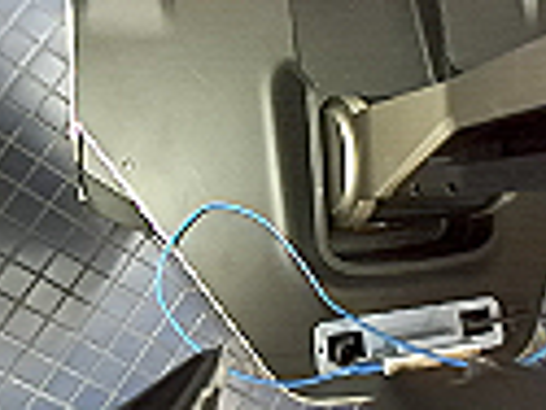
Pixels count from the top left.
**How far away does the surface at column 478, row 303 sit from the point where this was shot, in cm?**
43.4 cm

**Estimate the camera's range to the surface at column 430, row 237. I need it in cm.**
47.5 cm

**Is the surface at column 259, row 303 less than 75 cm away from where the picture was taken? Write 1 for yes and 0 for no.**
1

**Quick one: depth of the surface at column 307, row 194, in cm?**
39.0 cm

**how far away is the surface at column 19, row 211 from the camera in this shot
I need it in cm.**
62.2 cm

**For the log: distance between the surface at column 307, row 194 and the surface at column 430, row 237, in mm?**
185 mm

